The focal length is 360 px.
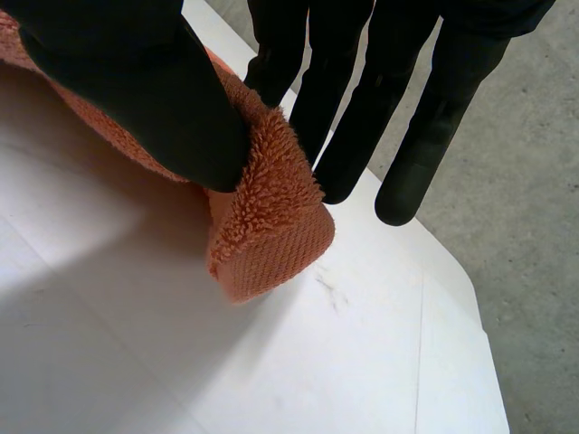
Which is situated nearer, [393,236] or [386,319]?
[386,319]

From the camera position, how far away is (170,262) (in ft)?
0.671

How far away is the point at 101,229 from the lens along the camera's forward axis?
0.618 feet

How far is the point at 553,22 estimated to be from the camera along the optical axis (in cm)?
48.6

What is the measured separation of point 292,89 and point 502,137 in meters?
0.354

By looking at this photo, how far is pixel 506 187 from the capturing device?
57.3 cm

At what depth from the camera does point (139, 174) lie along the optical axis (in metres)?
0.235

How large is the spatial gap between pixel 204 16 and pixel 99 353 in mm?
575

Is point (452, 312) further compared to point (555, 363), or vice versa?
point (555, 363)

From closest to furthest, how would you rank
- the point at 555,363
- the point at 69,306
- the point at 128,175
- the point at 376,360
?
the point at 69,306 → the point at 128,175 → the point at 376,360 → the point at 555,363

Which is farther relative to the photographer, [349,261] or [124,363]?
[349,261]

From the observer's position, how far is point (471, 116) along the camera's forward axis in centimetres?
55.7

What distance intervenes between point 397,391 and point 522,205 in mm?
453

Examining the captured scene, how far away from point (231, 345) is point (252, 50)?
0.582 meters

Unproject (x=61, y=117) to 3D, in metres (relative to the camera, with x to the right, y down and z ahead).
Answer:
(-0.140, -0.061, 0.220)

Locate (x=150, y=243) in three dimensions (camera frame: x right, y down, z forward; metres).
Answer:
(-0.078, 0.017, 0.204)

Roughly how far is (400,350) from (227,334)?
17.7 centimetres

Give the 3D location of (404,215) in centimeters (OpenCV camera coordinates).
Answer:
(4.1, 0.1, 12.2)

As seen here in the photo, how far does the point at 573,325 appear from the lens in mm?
606

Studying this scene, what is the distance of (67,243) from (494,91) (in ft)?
1.942

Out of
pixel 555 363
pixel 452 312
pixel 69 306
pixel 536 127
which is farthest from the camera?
pixel 555 363

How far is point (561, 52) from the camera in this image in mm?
493

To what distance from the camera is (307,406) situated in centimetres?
20.2
